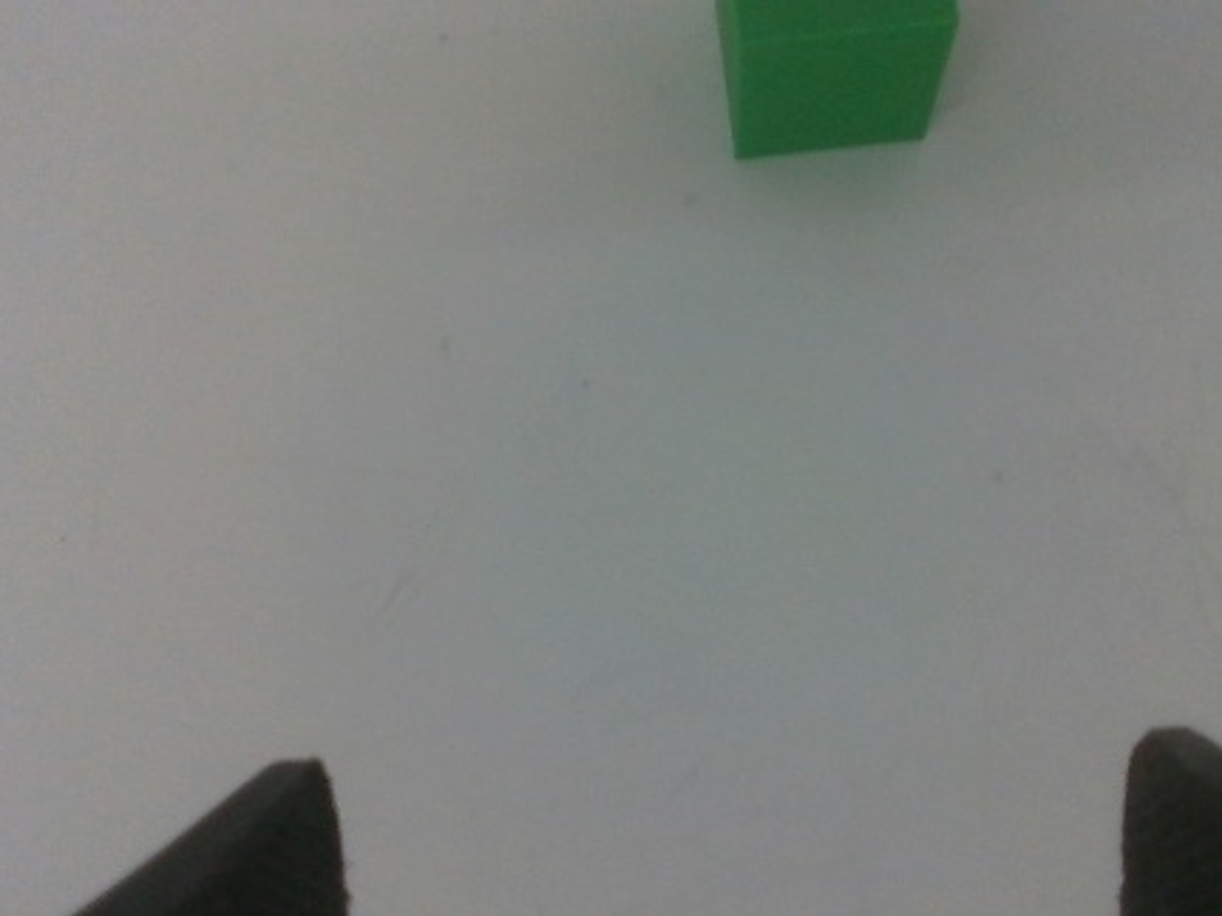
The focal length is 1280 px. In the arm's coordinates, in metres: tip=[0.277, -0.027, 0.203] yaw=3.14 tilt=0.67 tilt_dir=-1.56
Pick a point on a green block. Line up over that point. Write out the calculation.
Green block: at (832, 60)
Spot straight below the gripper: (751, 869)
Error right in the image ≈ 0.029 m
Error up in the image ≈ 0.183 m
Image right, in the arm's axes = (cos(yaw), sin(yaw)) = (cos(3.14), sin(3.14)) = (-1.000, 0.002)
Image up, in the arm's axes = (-sin(yaw), cos(yaw)) = (-0.002, -1.000)
Move = error right × image right + error up × image up = 0.029 × (-1.000, 0.002) + 0.183 × (-0.002, -1.000) = (-0.029, -0.183) m
Goal = tip + move = (0.277, -0.027) + (-0.029, -0.183) = (0.248, -0.210) m
Length of the move = √((-0.029)² + (-0.183)²) = 0.185 m
Already lined up (within 0.02 m)? 0.185 ≥ 0.02, so no
